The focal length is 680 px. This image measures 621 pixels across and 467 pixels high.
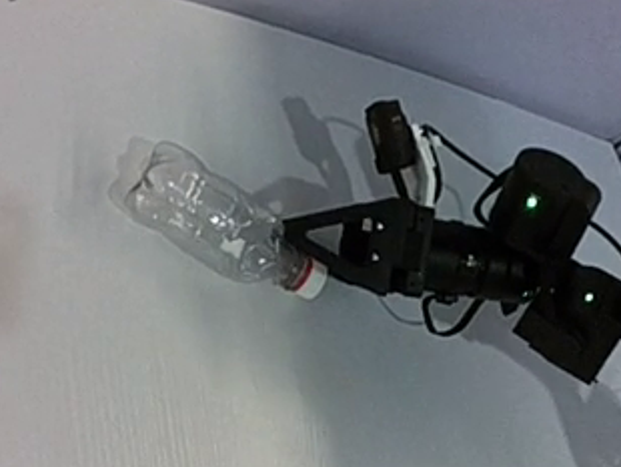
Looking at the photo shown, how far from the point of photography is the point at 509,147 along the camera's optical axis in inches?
32.46

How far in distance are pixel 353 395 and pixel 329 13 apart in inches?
15.70

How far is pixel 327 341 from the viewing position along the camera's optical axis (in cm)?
53.7

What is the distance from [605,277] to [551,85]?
0.448 metres

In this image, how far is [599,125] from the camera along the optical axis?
982 mm

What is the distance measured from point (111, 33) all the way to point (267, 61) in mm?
160

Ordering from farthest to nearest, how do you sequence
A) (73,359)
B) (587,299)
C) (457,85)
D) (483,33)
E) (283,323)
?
(457,85) > (483,33) > (283,323) > (587,299) > (73,359)

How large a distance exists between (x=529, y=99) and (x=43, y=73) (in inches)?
25.33

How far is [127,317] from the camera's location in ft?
1.500

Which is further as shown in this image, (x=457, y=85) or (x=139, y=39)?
(x=457, y=85)

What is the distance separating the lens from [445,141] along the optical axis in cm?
72.5

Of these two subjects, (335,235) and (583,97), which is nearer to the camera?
(335,235)

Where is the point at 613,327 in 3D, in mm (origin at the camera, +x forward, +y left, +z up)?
(463, -222, -70)

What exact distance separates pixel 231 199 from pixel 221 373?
0.124 m

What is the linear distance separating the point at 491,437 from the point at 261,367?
235mm

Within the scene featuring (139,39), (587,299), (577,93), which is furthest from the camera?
(577,93)

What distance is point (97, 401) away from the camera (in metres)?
0.418

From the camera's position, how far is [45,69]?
51.1 centimetres

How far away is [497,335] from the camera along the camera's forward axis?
0.651m

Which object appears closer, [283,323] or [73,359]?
[73,359]

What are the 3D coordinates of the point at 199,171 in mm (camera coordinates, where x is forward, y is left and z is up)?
(473, 78, 43)

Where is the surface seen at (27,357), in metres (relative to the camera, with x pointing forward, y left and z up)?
(0.405, 0.181, -0.079)

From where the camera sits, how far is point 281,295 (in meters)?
0.535
